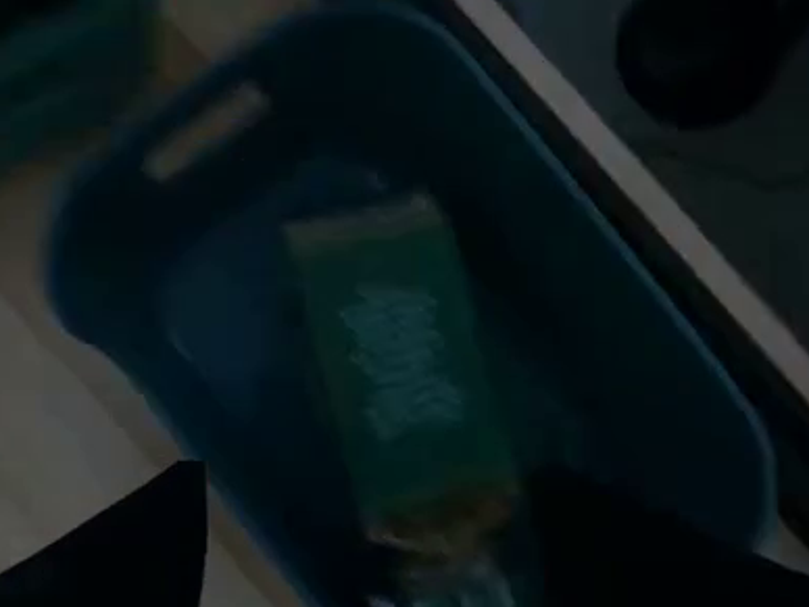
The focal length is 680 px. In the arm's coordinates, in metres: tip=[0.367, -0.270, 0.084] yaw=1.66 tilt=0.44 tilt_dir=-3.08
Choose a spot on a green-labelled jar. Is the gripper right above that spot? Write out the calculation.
Green-labelled jar: pixel (397, 391)
Spot straight below the gripper: (359, 469)
Error right in the picture: about 0.009 m
Error up in the picture: about 0.017 m
Picture right, in the arm's axes = (cos(yaw), sin(yaw)) = (cos(1.66), sin(1.66)) = (-0.089, 0.996)
Picture up, in the arm's axes = (-sin(yaw), cos(yaw)) = (-0.996, -0.089)
Move = error right * picture right + error up * picture up = 0.009 * (-0.089, 0.996) + 0.017 * (-0.996, -0.089) = (-0.018, 0.007) m
New position = tip + move = (0.367, -0.270) + (-0.018, 0.007) = (0.349, -0.263) m
Distance to move = sqrt((-0.018)^2 + 0.007^2) = 0.019 m
Lined up (within 0.02 m)? 0.019 < 0.02, so yes
